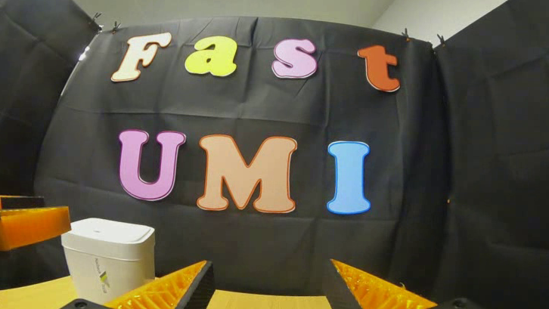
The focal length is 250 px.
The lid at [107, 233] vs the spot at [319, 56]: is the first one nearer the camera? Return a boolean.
true
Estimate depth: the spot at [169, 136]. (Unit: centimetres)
92.6
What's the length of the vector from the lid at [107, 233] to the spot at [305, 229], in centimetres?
65.1
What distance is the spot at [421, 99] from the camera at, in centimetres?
101.4
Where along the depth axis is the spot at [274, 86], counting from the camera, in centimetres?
103.1
